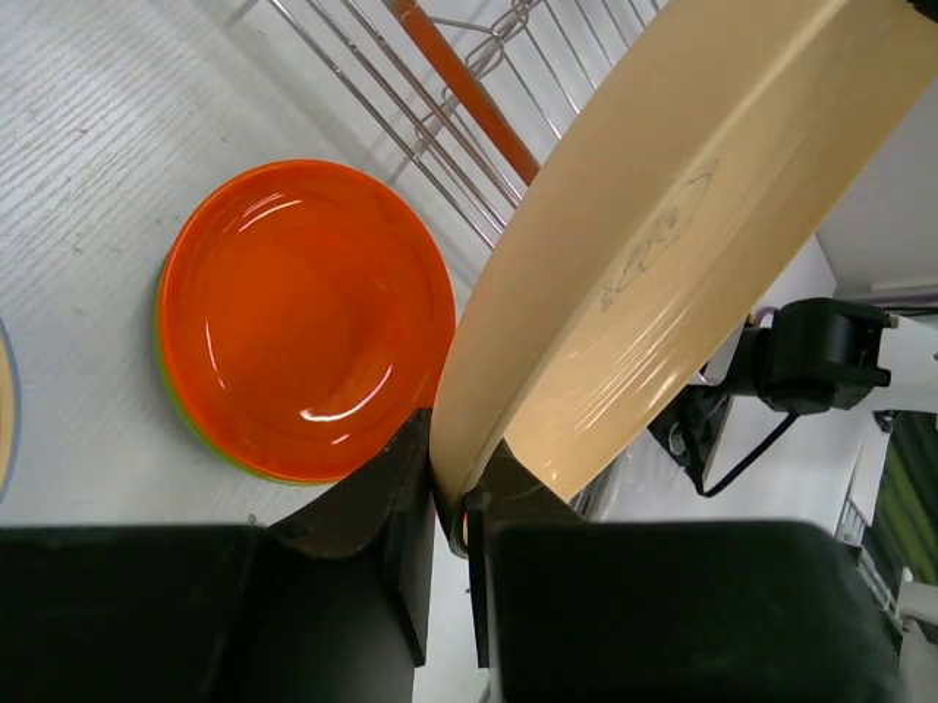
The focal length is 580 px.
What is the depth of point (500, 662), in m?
0.030
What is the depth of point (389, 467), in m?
0.101
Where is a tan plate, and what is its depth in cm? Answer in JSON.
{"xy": [730, 72], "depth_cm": 7.0}
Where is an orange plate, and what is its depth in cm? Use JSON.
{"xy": [308, 311], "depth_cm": 28.5}
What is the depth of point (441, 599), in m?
0.118
